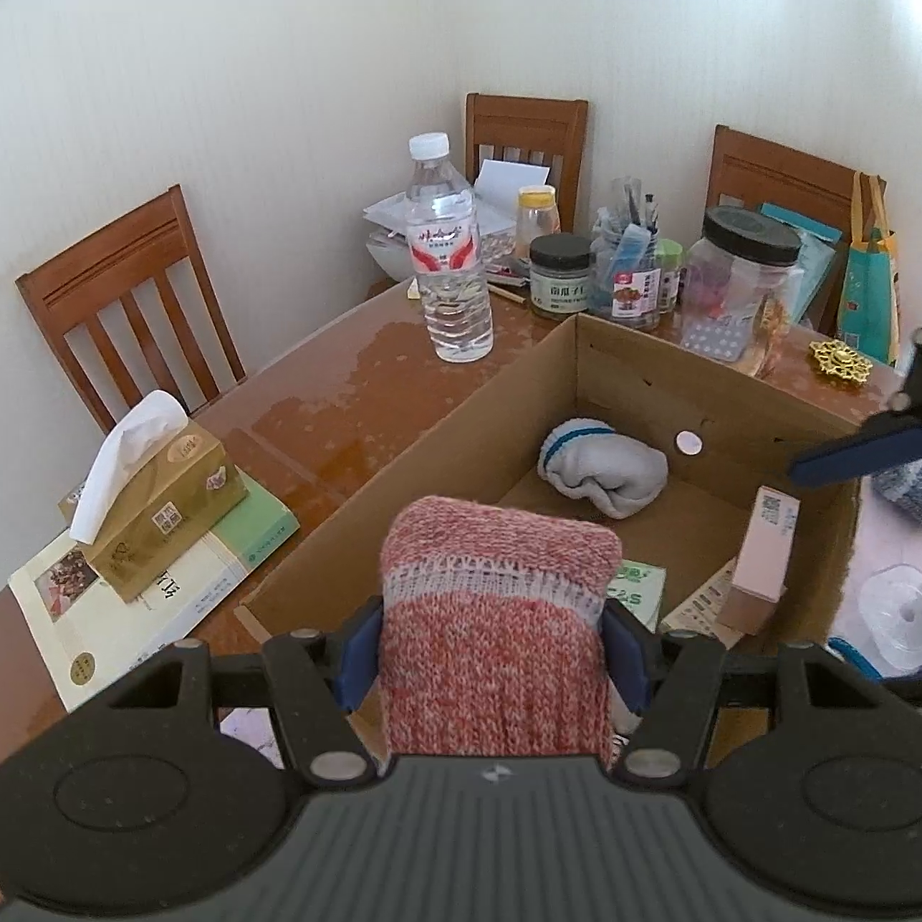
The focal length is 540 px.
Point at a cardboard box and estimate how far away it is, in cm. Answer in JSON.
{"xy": [761, 564], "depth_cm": 26.3}
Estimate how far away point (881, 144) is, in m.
0.687
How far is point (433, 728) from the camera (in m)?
0.115
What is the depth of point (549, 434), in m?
0.400
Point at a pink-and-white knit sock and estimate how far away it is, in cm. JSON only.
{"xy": [491, 664], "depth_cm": 12.3}
